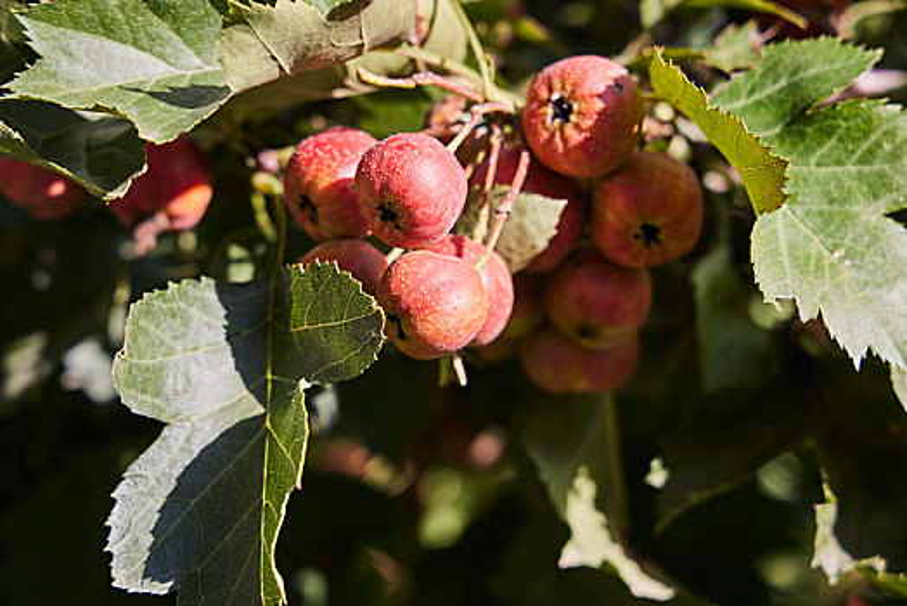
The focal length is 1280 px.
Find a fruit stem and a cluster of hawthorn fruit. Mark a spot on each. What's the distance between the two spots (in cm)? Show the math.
Fruit stem: at (419, 82), depth ≈ 18.7 cm
Cluster of hawthorn fruit: at (475, 277), depth ≈ 18.2 cm
Gap across the image ≈ 3.0 cm
Depth gap = 18.7 - 18.2 = 0.5 cm
Total distance = sqrt(gap across the image^2 + depth gap^2) = sqrt(3.0^2 + 0.5^2) = 3.0 cm
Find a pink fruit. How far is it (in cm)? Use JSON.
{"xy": [584, 115], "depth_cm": 19.0}
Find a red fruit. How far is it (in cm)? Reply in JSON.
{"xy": [546, 189], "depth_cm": 20.0}
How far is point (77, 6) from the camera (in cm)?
18.9
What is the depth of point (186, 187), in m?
0.22
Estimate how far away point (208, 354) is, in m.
0.20
